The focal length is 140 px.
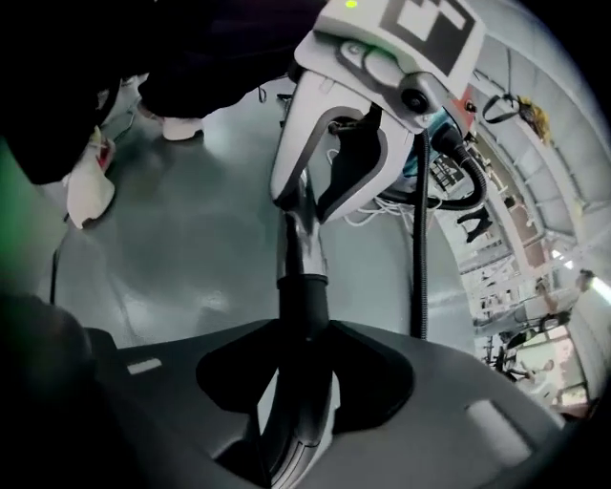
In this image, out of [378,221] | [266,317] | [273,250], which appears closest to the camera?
[266,317]

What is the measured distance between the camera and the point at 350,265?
26.9 cm

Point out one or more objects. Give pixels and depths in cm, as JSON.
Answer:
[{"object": "black curved handle", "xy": [305, 307], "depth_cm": 9.1}]

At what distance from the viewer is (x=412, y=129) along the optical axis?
78 mm

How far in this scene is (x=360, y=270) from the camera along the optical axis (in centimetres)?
27.2

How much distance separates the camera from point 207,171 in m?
0.23

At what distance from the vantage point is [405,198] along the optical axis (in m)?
0.40

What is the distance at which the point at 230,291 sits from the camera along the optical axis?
0.17m

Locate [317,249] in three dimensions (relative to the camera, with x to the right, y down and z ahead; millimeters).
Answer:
(9, 2, 110)

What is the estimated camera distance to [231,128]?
30.7cm

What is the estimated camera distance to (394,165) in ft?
0.33

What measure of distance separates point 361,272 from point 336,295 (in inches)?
3.02

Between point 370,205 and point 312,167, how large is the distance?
0.632 ft

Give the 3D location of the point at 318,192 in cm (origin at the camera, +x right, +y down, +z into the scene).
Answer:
(3.1, -12.8, 32.4)

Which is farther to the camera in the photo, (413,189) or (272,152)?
(413,189)

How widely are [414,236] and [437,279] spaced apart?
21.8cm

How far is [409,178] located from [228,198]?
0.55 m

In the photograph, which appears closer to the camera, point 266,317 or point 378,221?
point 266,317
